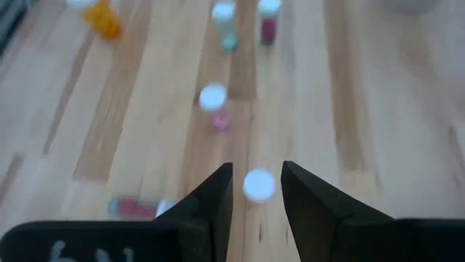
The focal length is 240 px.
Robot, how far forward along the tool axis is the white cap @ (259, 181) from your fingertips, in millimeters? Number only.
76
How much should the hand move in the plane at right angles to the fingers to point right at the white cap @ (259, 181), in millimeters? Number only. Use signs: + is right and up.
(9, -53)
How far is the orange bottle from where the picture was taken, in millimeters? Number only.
327
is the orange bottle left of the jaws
yes
